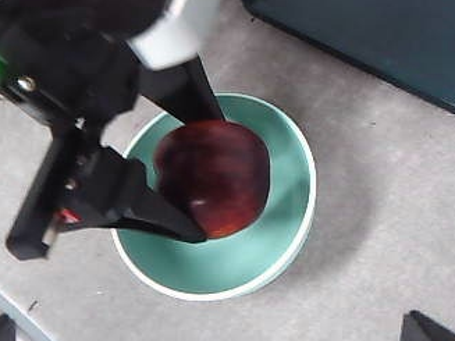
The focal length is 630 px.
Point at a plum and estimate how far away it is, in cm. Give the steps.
Position in the image: (212, 163)
Edges: (176, 131), (259, 215)
Size in the image = sqrt((259 - 176)^2 + (215 - 131)^2) = 118 px
Physical size ≈ 5.7 cm
Distance = focal length * physical size / size in the image = 630 * 5.7 / 118 = 30.4 cm
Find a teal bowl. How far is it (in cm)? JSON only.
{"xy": [227, 267], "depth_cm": 35.5}
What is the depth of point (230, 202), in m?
0.29
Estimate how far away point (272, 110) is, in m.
0.34
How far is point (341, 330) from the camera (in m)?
0.35
